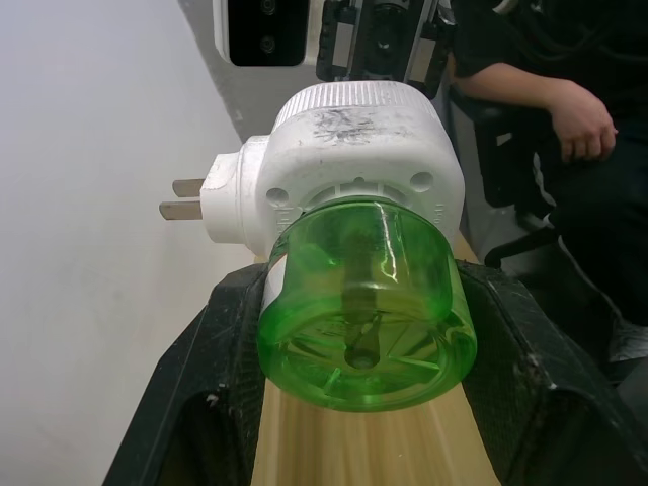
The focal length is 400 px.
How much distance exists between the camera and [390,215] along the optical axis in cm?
7.7

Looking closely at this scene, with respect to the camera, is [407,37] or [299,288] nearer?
[299,288]

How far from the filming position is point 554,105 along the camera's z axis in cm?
77.9

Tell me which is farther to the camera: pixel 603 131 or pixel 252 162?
pixel 603 131

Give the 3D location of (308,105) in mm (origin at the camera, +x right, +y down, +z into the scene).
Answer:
(-4, -35, 101)

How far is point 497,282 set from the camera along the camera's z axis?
7.5 cm

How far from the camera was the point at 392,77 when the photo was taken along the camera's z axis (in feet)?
0.544

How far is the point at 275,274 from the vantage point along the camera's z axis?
0.078 meters

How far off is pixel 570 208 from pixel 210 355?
37.48 inches

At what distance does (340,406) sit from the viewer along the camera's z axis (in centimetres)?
8.5

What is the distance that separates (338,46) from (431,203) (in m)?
0.108

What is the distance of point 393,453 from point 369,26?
1.013 feet

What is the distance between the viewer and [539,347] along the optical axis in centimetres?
6.1

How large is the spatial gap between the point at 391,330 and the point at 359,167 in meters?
0.036

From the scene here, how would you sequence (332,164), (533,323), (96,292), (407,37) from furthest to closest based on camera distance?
(96,292) → (407,37) → (332,164) → (533,323)

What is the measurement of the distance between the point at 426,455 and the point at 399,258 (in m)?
0.299

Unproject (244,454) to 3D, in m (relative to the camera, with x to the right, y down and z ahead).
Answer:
(-0.013, 0.035, 0.065)

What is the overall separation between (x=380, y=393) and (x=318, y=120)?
0.206ft

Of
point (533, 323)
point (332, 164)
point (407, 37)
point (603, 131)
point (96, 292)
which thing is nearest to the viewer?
point (533, 323)

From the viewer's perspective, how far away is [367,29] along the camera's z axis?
157 mm

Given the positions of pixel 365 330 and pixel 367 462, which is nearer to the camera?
pixel 365 330

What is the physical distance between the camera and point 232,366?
0.203 feet

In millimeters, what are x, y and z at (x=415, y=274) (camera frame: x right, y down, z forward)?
(16, 6, 70)
